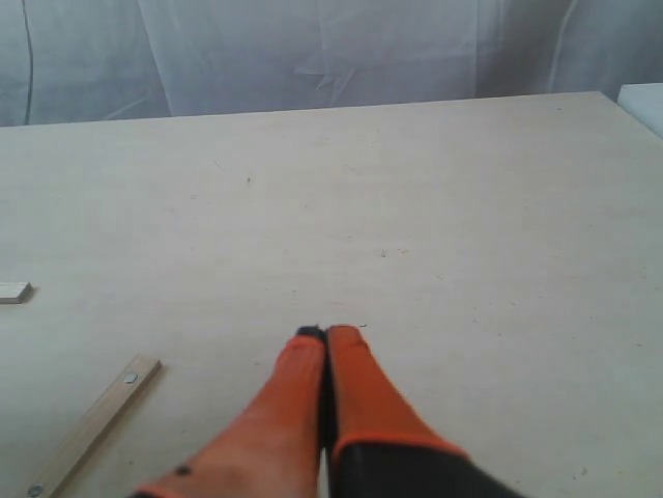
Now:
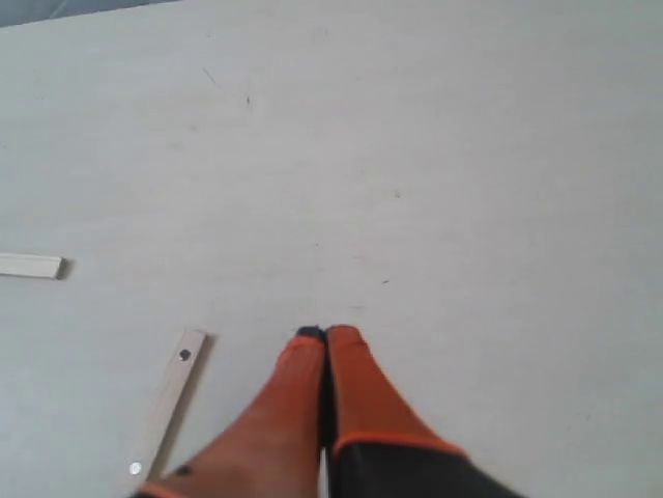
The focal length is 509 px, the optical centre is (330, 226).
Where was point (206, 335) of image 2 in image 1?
[159, 363]
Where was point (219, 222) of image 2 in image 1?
[198, 267]
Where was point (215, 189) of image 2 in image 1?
[201, 242]
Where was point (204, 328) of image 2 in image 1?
[158, 356]
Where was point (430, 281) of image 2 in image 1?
[409, 330]
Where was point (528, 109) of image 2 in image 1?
[511, 204]
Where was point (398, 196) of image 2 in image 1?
[382, 259]
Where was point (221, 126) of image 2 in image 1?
[219, 197]
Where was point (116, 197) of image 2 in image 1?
[101, 242]
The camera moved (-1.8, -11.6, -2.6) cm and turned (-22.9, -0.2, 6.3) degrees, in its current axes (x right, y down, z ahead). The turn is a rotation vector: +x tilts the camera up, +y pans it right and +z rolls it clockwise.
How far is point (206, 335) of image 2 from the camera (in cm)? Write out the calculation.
In image 1: (159, 363)
Lens distortion: small
With the camera's turn undone = (159, 363) rotated by (22.9, 0.2, -6.3) degrees = (171, 174)
Disparity in y = 174 - 335 = -161 px
Pixels from centre = 174 - 226 = -52 px
Depth = (focal length × move down - pixels from centre × move ahead) / disparity = (509 × (-11.6) - (-52) × (-2.6)) / (-161) = (-5904.4 - 135.2) / (-161) = -6039.6 / (-161) = 37.5 cm
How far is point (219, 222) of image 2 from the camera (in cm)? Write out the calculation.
In image 1: (198, 267)
Lens distortion: small
With the camera's turn undone = (198, 267) rotated by (22.9, 0.2, -6.3) degrees = (188, 74)
Disparity in y = 74 - 222 = -148 px
Pixels from centre = 74 - 226 = -152 px
Depth = (focal length × move down - pixels from centre × move ahead) / disparity = (509 × (-11.6) - (-152) × (-2.6)) / (-148) = (-5904.4 - 395.2) / (-148) = -6299.6 / (-148) = 42.6 cm
